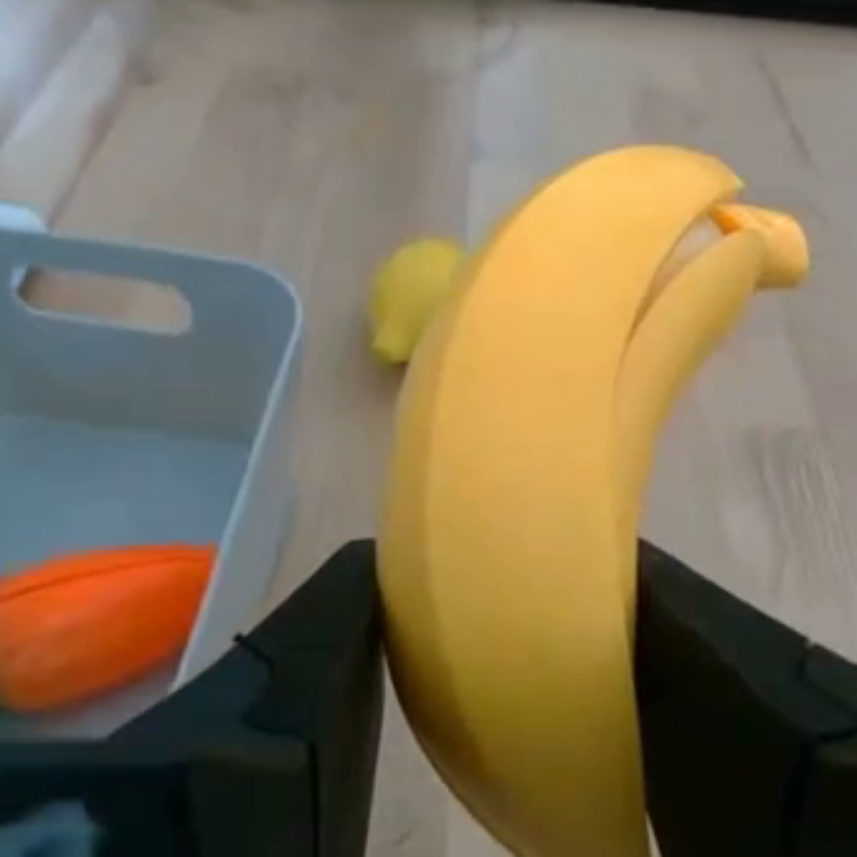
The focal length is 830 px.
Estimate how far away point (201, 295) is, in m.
0.243
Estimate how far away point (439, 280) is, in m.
0.302
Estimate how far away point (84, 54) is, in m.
0.468
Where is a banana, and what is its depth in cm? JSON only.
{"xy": [551, 503], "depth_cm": 8.3}
